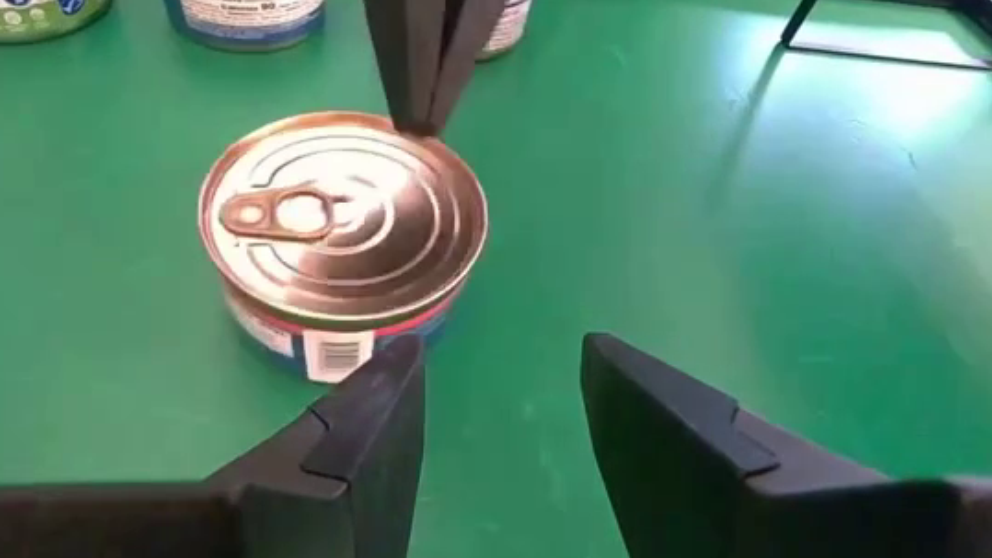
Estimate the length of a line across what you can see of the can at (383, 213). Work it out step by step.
Actual size ~ 8.0 cm
Endpoints: (225, 290), (472, 171)
Size in pixels = sqrt((472 - 225)**2 + (290 - 171)**2) = 274 px
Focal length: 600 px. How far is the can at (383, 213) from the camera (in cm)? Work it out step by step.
Distance = focal length * actual size / size in pixels = 600 * 8.0 / 274 = 17.5 cm
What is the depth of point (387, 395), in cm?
7.8
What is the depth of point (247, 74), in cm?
28.5
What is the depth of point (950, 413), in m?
0.222
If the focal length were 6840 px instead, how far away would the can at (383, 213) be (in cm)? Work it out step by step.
Distance = focal length * actual size / size in pixels = 6840 * 8.0 / 274 = 199.7 cm
